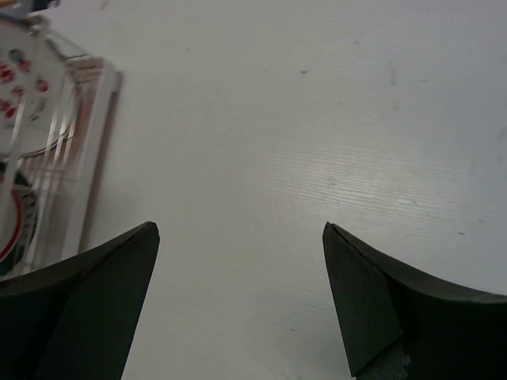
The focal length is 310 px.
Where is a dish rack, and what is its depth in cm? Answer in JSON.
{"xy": [59, 174], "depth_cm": 55.7}
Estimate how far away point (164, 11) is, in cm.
53.6
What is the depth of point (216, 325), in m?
0.404
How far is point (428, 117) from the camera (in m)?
0.338
